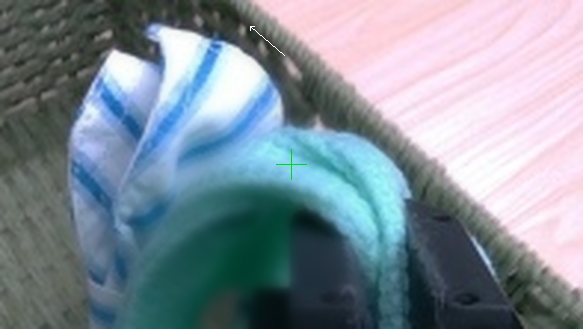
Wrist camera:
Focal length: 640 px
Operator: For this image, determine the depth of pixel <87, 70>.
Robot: about 33.8 cm
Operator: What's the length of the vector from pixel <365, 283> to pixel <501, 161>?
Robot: about 26.8 cm
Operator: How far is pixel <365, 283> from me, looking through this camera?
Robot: about 9.4 cm
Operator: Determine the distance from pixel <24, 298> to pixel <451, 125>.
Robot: about 23.0 cm
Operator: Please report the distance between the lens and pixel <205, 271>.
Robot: about 12.1 cm
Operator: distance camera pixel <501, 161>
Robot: about 34.1 cm
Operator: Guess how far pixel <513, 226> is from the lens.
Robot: about 31.4 cm
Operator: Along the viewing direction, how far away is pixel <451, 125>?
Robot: about 35.3 cm
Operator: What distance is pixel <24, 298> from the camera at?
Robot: about 26.7 cm
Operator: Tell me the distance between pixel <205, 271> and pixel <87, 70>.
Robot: about 24.4 cm
